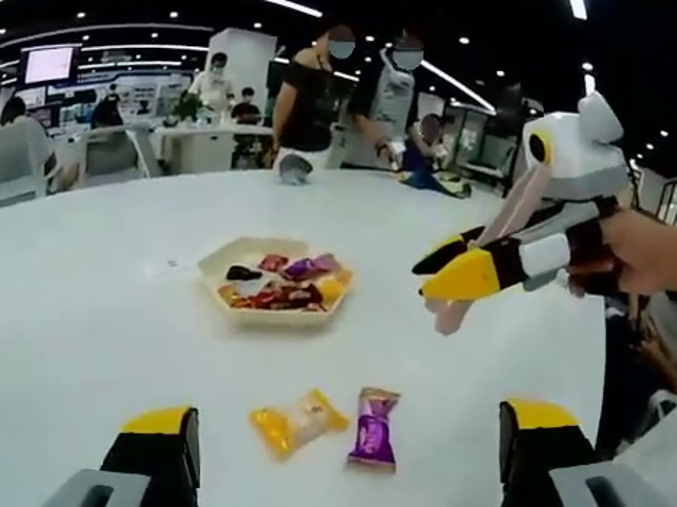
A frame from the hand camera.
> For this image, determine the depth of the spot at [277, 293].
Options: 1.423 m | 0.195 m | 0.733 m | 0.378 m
0.378 m
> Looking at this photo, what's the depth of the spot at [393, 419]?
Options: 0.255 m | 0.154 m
0.255 m
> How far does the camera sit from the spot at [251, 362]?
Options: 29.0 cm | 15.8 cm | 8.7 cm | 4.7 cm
29.0 cm
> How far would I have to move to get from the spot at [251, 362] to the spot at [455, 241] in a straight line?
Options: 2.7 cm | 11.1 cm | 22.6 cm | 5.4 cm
22.6 cm
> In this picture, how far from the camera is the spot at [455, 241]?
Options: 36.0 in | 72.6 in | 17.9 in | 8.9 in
8.9 in
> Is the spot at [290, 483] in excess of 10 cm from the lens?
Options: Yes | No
Yes
